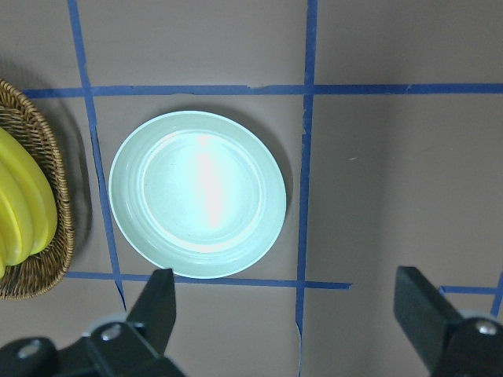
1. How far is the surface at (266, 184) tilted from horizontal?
23°
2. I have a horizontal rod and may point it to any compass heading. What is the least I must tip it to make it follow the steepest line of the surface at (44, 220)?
65°
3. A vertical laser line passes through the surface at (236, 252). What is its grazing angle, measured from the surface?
63°
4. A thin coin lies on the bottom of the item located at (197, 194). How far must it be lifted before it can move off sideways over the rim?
0.7 in
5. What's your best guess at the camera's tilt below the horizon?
69°
